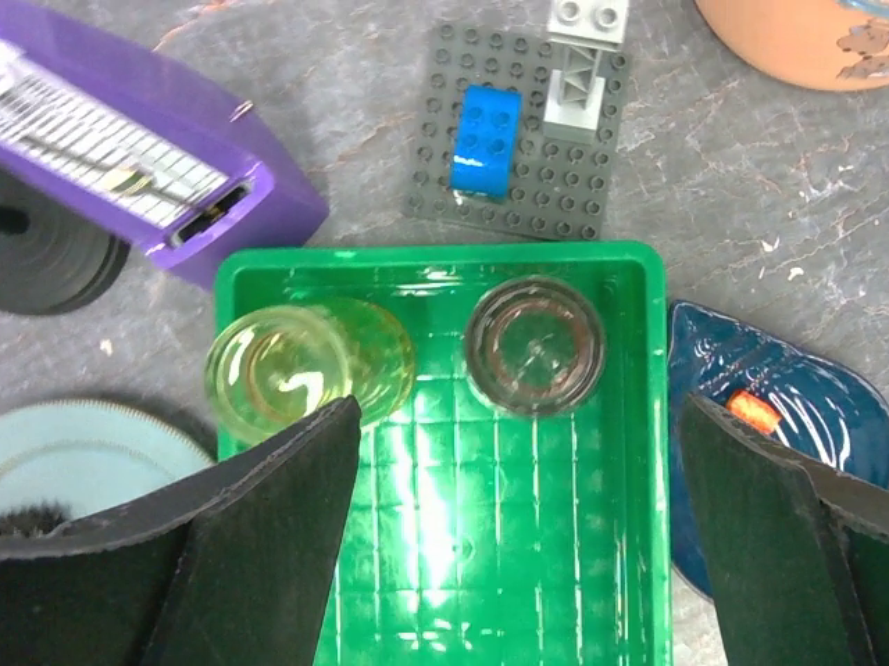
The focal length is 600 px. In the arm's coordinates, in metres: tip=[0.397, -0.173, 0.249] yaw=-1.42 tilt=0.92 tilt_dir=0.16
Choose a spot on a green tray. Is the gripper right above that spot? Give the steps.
Green tray: at (503, 562)
Going straight down, the gripper lands at: (522, 389)
Error right in the image ≈ -0.014 m
Error up in the image ≈ -0.119 m
Image right, in the arm's axes = (cos(yaw), sin(yaw)) = (cos(-1.42), sin(-1.42)) = (0.150, -0.989)
Image up, in the arm's axes = (-sin(yaw), cos(yaw)) = (0.989, 0.150)
Move = error right * image right + error up * image up = -0.014 * (0.150, -0.989) + (-0.119) * (0.989, 0.150) = (-0.120, -0.004) m
Target = tip + move = (0.397, -0.173) + (-0.120, -0.004) = (0.277, -0.177) m
Length of the move = sqrt((-0.120)^2 + (-0.004)^2) = 0.120 m
Lined up (within 0.02 m)? 0.120 >= 0.02, so no
